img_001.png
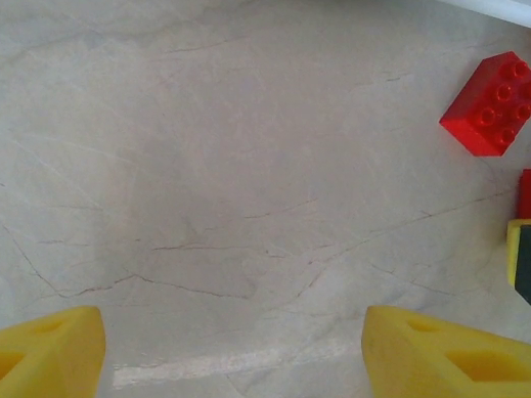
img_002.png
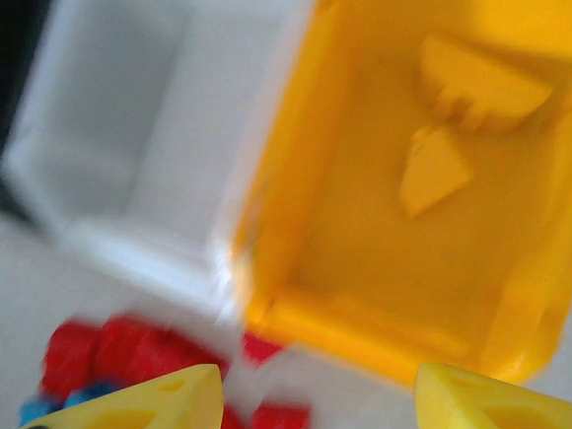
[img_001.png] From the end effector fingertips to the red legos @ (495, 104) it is 0.20 m.
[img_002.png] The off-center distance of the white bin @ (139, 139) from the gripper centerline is 0.11 m left.
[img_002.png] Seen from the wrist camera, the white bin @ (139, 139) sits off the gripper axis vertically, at 0.02 m up.
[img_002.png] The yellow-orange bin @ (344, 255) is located 0.14 m from the end effector's fingertips.
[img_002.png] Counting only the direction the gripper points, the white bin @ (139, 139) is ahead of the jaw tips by 0.18 m.
